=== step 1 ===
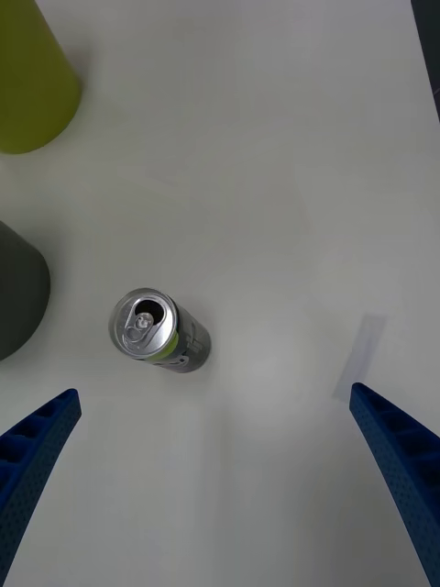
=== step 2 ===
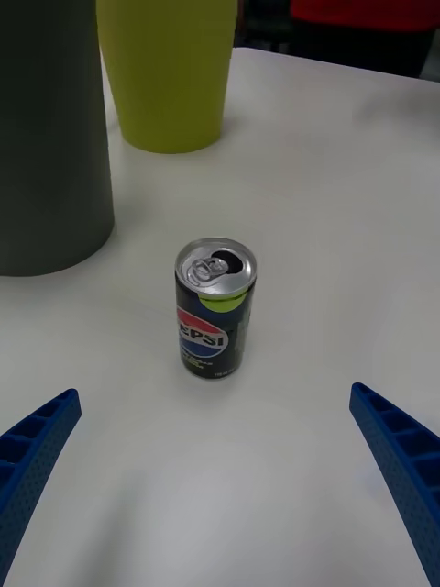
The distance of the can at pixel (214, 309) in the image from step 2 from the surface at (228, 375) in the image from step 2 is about 3.5 inches.
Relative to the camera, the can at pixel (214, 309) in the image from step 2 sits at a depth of 8.7 inches.
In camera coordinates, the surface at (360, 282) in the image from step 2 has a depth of 14.4 inches.
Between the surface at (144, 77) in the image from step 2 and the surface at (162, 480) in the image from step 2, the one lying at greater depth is the surface at (144, 77) in the image from step 2.
